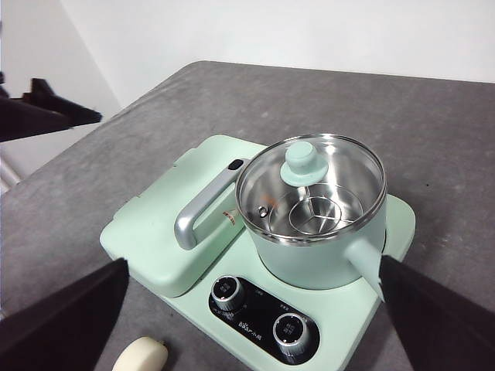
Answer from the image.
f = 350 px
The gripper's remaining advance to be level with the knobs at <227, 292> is 201 mm.
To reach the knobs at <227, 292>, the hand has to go left.
